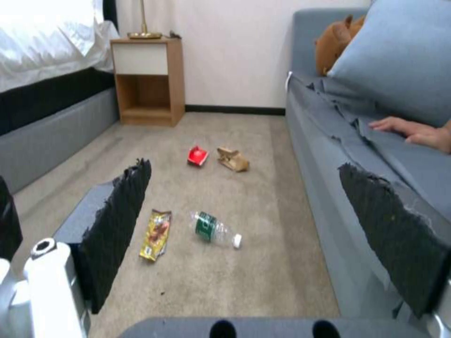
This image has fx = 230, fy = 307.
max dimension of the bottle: 0.212 m.
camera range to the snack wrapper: 0.780 m.
